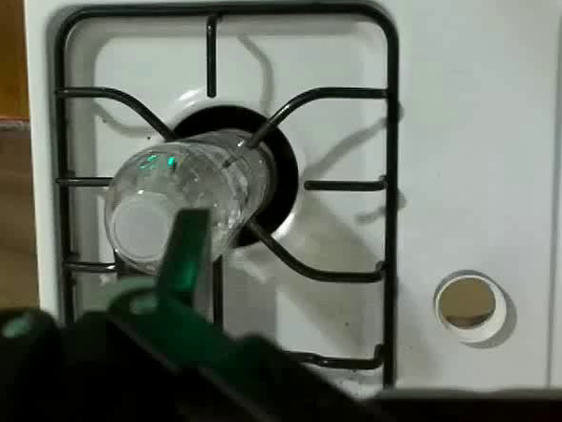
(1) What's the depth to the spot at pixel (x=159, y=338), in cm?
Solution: 10.7 cm
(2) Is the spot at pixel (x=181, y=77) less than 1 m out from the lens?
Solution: Yes
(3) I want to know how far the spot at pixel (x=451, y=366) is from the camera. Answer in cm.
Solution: 48.1 cm
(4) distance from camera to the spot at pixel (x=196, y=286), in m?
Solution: 0.129 m
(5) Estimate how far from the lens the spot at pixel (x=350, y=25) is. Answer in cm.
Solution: 45.2 cm
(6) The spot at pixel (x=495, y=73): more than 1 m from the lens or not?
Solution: No
